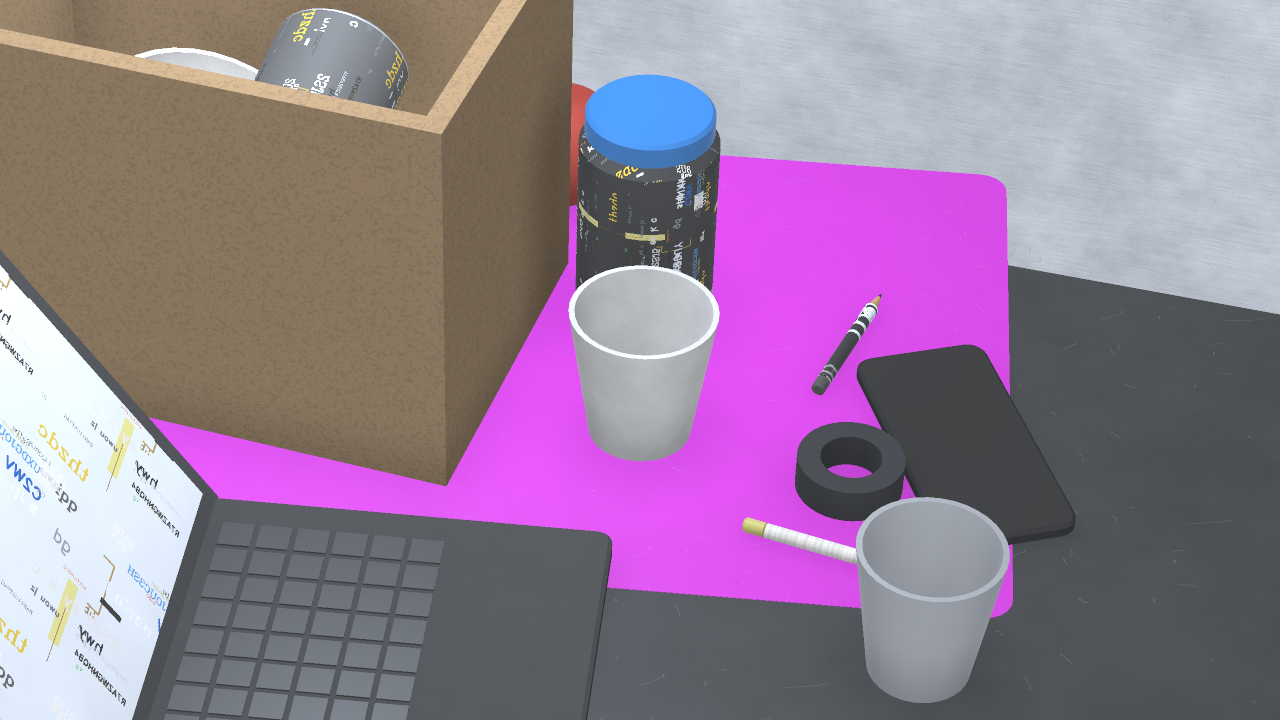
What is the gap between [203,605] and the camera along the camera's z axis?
1.458 meters

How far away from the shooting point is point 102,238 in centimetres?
151.6

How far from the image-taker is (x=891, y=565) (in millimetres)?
1450

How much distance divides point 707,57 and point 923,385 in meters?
0.558

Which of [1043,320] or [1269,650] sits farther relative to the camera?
[1043,320]

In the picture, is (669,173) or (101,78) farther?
(669,173)

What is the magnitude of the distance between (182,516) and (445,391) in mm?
144

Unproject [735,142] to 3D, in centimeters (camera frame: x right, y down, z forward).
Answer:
(6.8, -15.5, 214.9)

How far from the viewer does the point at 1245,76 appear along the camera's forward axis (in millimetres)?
2008

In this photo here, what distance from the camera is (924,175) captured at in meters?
1.774

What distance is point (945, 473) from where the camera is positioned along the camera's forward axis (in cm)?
155.7

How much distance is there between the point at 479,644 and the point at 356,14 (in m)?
0.375

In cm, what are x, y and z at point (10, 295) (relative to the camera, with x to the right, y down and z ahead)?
(-29.7, -3.0, 142.7)

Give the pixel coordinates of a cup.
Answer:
(927, 563)

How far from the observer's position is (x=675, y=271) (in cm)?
156.7

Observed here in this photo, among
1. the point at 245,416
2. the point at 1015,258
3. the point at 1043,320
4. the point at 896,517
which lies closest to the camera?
the point at 896,517

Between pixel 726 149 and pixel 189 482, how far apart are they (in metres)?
0.743

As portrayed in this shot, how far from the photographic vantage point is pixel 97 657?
138.2cm
